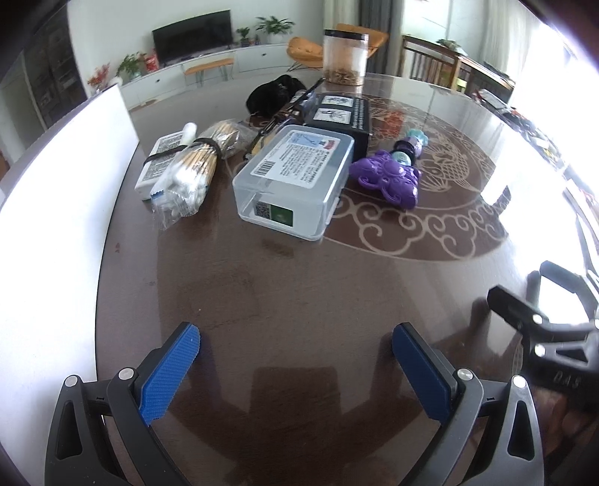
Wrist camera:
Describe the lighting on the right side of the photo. It is very bright and washed out, with strong glare reflecting off the tabletop.
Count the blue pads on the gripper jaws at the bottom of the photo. There are two blue pads.
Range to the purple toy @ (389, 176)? 0.155 meters
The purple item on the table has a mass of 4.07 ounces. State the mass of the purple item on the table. 4.07 ounces
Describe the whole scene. A gripper with blue-padded jaws reaches over a glossy dark brown table with a decorative pattern. On the table are a clear plastic box, a bundle of cotton swabs, a black box, a purple toy and a clear jar with a dark lid. Behind it is a living area with a television, plants and a white cabinet.
